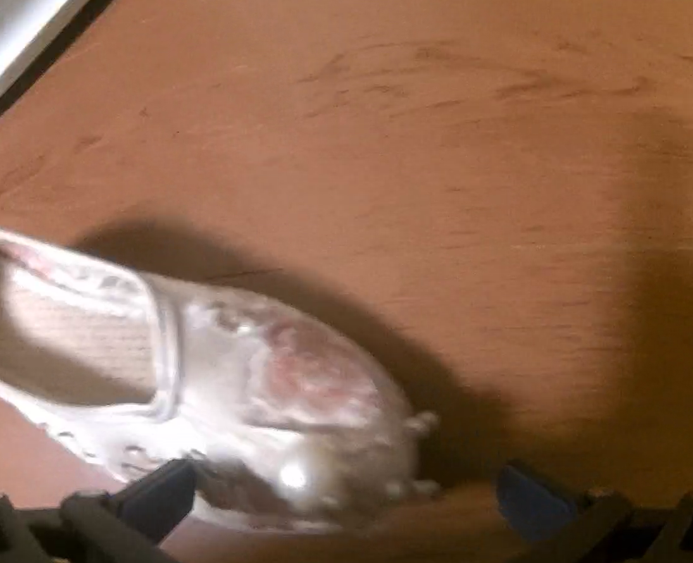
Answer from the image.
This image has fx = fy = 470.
### What's the distance to the point at <23, 207> from the camera position? Roughly is fine.
Approximately 24 centimetres.

### Is the point at <431, 81> nearer to the camera than the point at <462, 427>, or the other way round?
The point at <462, 427>.

### Distance of the point at <340, 286> from the lens? Roughly is fine.
Approximately 18 centimetres.

### The point at <490, 146> is how far from the camera? Roughly is fine.
Approximately 18 centimetres.

### Give me the depth of the point at <417, 341>. Roughly is fine.
Approximately 16 centimetres.

### Along the viewing direction, how far away is the point at <337, 544>? Roughly is fine.
Approximately 15 centimetres.

